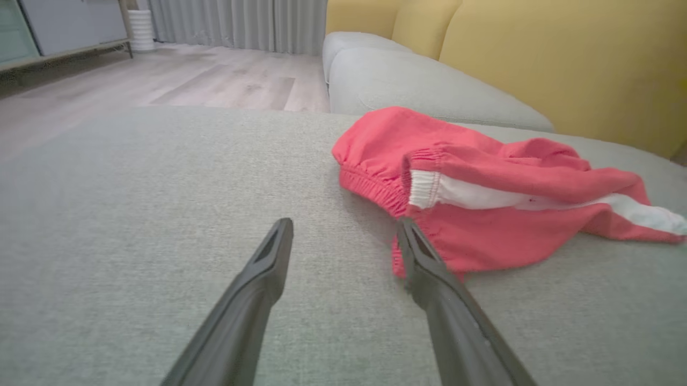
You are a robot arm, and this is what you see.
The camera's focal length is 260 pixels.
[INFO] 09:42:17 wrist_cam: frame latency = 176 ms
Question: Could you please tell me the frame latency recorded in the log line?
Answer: 176 ms

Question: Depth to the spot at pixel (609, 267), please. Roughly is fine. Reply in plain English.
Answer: By my estimate, the spot at pixel (609, 267) is 19 centimetres from the camera.

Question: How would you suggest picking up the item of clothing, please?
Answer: Pinch a raised fold and lift gently.

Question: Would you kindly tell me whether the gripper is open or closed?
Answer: It is open.

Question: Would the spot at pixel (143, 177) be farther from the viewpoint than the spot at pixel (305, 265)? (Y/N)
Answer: Y

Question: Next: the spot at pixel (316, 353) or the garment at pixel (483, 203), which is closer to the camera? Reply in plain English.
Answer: Between the spot at pixel (316, 353) and the garment at pixel (483, 203), the one that comes first in depth is the spot at pixel (316, 353).

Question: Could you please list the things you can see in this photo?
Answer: I can see a red garment with a white stripe, a grey and yellow sofa, a cabinet, a ribbed white object, a curtain and a pale wood-look floor.

